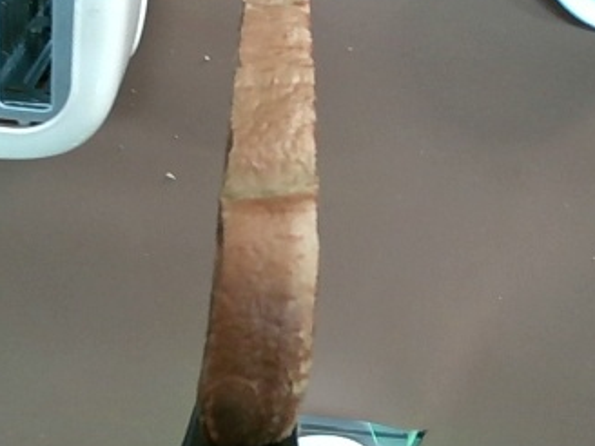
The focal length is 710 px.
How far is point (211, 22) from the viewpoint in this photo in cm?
49.3

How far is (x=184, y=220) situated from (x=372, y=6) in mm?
227

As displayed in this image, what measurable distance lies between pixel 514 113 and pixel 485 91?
0.109 feet

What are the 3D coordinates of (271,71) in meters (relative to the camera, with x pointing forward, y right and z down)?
(0.148, -0.006, -0.032)

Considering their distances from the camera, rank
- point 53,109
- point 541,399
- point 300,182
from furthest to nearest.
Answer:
1. point 541,399
2. point 53,109
3. point 300,182

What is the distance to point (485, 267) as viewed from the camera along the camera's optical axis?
0.639m

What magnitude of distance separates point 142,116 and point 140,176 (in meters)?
0.051

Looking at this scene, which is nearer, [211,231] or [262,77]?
[262,77]

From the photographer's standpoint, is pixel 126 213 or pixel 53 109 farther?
pixel 126 213

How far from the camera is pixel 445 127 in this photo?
0.561 meters

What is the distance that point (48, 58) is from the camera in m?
0.351

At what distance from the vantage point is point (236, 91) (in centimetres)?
14.3

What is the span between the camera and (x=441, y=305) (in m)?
0.656

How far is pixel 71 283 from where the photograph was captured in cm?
59.5

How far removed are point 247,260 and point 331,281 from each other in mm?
511

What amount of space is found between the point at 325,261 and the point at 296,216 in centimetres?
49.3

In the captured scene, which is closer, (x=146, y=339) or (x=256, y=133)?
(x=256, y=133)

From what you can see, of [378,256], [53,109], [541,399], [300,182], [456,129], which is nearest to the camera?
[300,182]

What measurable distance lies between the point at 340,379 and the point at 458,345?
11.7 cm

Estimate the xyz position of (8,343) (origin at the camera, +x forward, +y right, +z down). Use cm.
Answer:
(62.0, -25.2, 10.4)

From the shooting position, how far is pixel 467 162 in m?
0.580

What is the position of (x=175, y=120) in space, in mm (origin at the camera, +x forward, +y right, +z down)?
(529, -93, -79)

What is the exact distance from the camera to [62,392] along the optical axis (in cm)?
65.6
